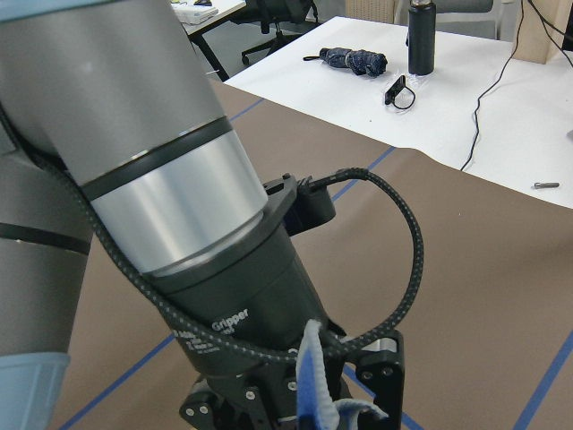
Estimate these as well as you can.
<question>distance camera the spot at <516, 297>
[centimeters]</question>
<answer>That's 54.5cm.</answer>
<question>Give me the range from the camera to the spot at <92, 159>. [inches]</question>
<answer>It's 6.9in away.</answer>
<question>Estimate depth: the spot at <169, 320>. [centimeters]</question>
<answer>The spot at <169, 320> sits about 19.2cm away.</answer>
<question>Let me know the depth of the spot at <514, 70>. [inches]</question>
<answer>It's about 44.3in away.</answer>
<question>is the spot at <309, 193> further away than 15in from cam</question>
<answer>no</answer>
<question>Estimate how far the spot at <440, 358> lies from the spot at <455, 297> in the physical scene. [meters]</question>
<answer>roughly 0.094m</answer>
